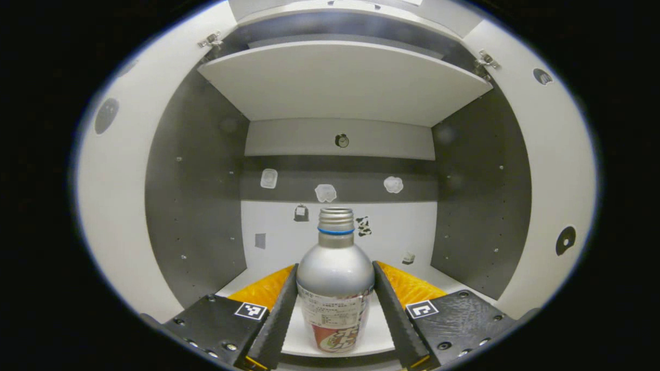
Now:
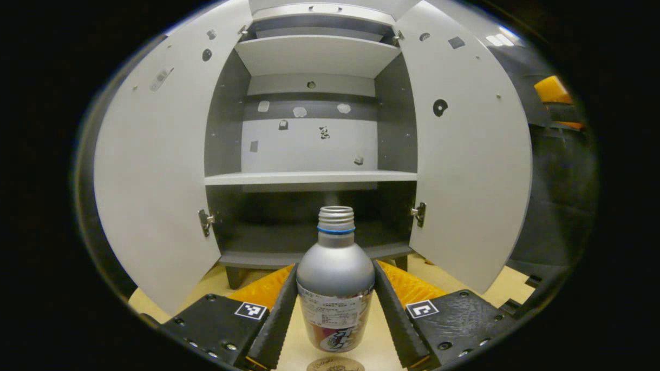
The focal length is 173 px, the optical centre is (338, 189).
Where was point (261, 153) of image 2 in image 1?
[271, 249]
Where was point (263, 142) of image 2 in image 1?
[273, 236]
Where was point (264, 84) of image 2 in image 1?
[269, 137]
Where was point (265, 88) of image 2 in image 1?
[271, 144]
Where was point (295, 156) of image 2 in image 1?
hidden
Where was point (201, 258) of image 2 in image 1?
out of view
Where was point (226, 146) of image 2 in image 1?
[213, 256]
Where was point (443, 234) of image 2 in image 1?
out of view
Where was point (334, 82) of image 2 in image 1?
[377, 137]
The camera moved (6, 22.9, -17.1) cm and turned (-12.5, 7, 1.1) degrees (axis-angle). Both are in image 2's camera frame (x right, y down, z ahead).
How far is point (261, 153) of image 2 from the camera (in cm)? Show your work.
In image 1: (271, 249)
Lens distortion: too large to triangulate
Depth ≈ 53.7 cm
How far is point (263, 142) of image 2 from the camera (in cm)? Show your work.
In image 1: (273, 236)
Lens distortion: too large to triangulate
Depth ≈ 53.0 cm
